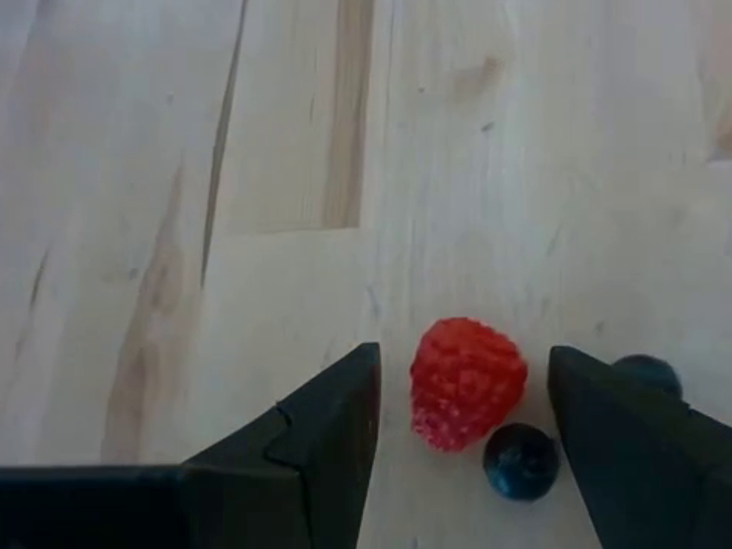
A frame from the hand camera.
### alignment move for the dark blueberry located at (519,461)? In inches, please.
0.4 inches to the right and 0.5 inches down.

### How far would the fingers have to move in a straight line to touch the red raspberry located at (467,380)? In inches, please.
About 0.5 inches.

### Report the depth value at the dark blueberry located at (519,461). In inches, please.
About 3.9 inches.

